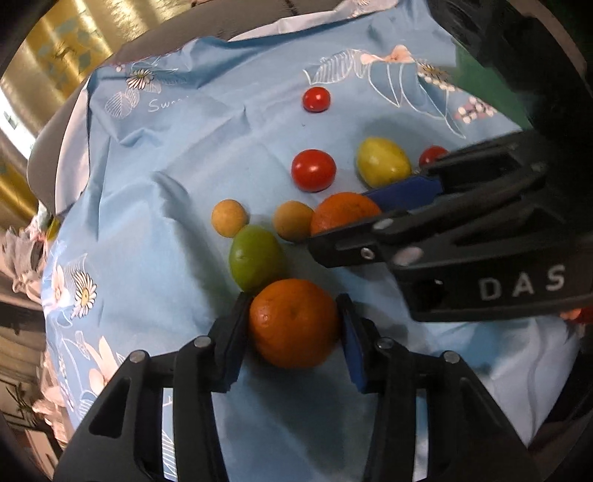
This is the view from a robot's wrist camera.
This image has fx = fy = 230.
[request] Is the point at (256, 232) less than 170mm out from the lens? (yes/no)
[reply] Yes
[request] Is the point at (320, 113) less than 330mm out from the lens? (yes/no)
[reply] Yes
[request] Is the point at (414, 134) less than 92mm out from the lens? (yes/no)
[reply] No
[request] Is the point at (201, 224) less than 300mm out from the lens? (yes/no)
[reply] Yes
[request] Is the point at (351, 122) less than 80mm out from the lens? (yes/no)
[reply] No
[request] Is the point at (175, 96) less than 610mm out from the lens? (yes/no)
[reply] Yes
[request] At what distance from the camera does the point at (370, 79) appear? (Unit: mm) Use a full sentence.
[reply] The camera depth at the point at (370, 79) is 200mm.
